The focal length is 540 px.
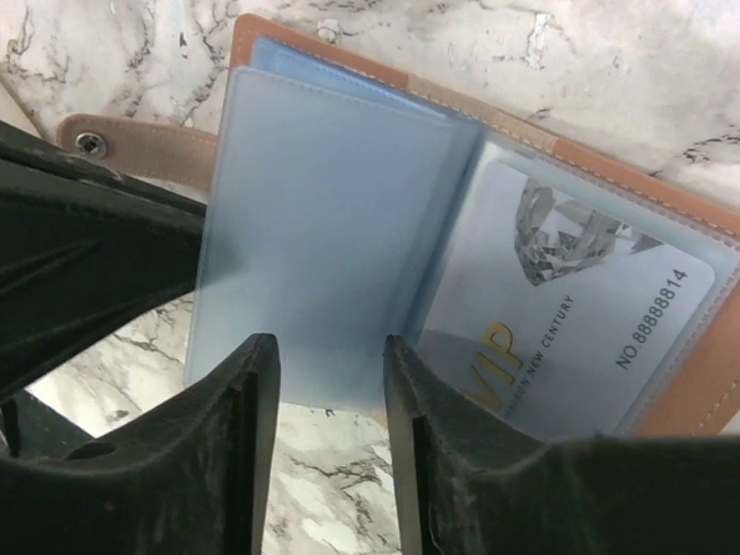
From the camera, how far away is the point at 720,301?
0.112 metres

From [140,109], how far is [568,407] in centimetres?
18.0

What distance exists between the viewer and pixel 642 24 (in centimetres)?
11.4

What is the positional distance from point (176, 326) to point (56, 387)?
0.133 metres

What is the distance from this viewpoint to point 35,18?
0.221 meters

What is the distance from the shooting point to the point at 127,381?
0.854 feet

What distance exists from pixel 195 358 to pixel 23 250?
0.055 metres

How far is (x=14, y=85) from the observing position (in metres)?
0.243

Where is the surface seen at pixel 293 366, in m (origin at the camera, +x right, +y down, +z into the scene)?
(-0.023, 0.026, 0.160)

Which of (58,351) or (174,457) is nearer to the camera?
(174,457)

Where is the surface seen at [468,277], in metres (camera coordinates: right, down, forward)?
(0.025, 0.000, 0.141)

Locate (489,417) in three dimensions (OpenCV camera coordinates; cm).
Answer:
(1.9, 2.3, 8.9)

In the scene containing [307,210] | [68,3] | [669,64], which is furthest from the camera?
[68,3]

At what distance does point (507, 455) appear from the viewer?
0.069m

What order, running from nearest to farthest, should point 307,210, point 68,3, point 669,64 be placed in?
point 669,64 → point 307,210 → point 68,3

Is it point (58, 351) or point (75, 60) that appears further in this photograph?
point (75, 60)

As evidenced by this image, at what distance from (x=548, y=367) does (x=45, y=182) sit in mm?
122

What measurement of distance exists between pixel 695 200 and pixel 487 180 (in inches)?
1.73

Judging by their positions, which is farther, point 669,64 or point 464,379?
point 464,379

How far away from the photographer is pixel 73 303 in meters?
0.129

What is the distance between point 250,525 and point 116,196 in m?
0.079

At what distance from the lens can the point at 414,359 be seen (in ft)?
0.392

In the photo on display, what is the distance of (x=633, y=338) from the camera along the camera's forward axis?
0.119 meters
